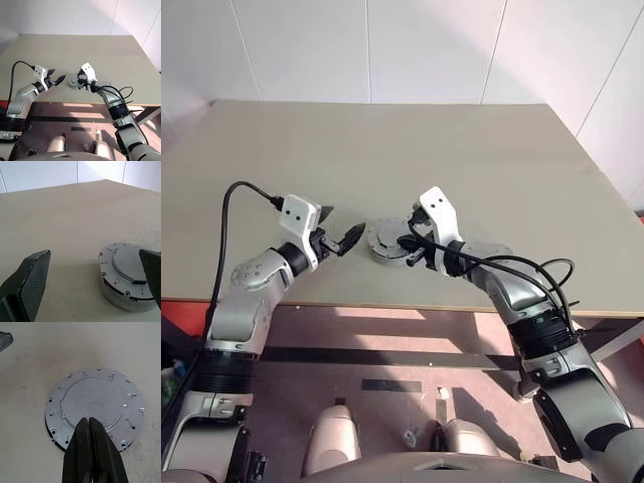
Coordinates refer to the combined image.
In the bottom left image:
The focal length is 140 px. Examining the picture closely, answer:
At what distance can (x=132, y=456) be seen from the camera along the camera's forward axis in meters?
0.139

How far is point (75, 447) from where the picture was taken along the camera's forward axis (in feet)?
0.220

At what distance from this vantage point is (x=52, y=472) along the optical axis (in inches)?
5.47

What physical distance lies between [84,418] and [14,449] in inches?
3.87

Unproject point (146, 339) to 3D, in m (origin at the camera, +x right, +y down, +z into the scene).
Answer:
(0.111, -0.105, 0.230)

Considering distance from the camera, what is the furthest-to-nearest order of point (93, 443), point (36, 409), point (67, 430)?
1. point (36, 409)
2. point (67, 430)
3. point (93, 443)

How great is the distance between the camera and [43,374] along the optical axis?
0.202m

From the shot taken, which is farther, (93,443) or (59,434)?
(59,434)

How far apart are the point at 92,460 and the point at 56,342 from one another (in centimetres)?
22.9

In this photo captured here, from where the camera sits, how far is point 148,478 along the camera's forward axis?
0.127m

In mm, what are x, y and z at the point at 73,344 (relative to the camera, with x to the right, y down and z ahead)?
(-12, -101, 235)

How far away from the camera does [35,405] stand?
176 millimetres

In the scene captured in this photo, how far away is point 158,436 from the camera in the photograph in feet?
0.482

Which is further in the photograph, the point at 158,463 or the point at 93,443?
the point at 158,463

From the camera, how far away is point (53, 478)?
0.445ft

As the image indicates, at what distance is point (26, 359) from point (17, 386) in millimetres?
57

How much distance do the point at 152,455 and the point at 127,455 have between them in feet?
0.083
